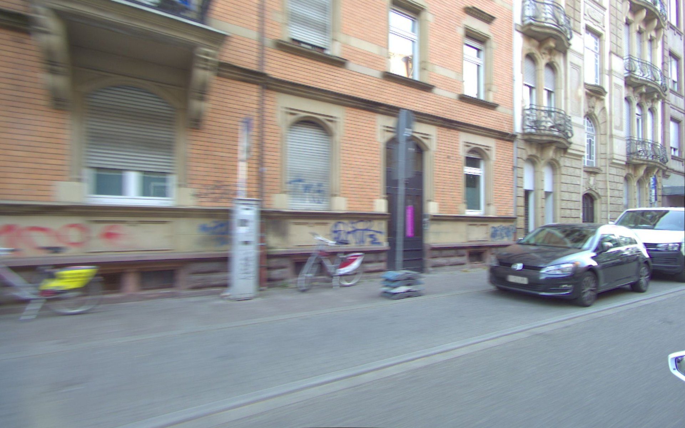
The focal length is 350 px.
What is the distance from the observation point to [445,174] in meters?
10.1

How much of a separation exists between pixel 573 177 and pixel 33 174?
639 inches

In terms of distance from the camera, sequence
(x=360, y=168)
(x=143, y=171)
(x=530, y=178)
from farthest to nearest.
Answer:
(x=530, y=178) > (x=360, y=168) > (x=143, y=171)

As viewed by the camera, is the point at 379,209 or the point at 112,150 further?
the point at 379,209

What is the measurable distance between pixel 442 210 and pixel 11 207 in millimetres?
9051

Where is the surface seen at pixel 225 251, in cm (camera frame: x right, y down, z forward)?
(-222, 62, 651)

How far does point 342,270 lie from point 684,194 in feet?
78.5

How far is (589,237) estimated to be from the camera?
6.91m

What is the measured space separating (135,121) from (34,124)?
1336mm

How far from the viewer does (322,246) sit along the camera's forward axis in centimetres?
761

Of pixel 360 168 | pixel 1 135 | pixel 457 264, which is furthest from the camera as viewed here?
pixel 457 264

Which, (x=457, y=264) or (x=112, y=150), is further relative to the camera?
(x=457, y=264)

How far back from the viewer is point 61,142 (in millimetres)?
5381

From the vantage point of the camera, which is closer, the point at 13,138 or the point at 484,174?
the point at 13,138

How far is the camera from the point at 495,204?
11.3 meters

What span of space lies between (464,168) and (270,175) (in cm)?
640

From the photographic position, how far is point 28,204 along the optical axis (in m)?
5.09

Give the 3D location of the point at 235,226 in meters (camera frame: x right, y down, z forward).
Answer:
(-1.91, 0.17, 6.15)

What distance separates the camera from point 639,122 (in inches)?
695

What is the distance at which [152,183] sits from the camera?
6.44 meters

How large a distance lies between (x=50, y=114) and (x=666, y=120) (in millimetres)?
27229

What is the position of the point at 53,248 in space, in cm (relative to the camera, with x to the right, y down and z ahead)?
(-410, 43, 494)

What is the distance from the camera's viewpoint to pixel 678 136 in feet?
66.7
